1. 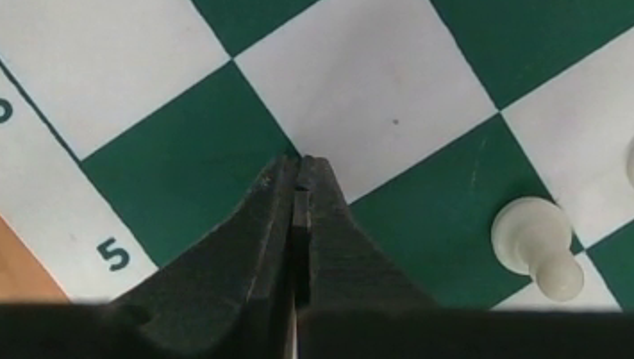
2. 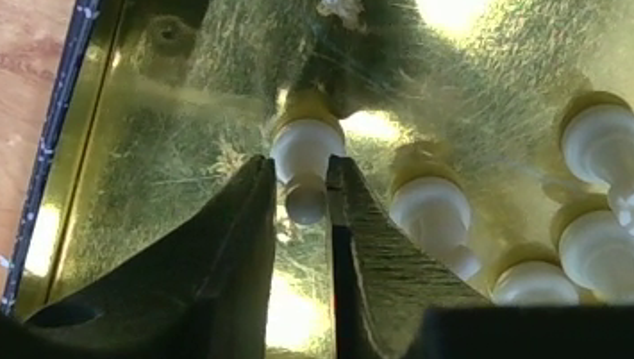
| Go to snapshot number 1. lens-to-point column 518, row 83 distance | 5.8 inches |
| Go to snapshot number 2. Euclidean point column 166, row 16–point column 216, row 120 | 1.0 inches |
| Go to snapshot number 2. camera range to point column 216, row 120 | 6.4 inches |
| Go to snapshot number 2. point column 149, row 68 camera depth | 6.2 inches |
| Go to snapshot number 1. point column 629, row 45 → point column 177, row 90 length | 3.4 inches |
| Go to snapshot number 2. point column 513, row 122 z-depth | 6.4 inches |
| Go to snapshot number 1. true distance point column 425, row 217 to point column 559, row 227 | 1.0 inches |
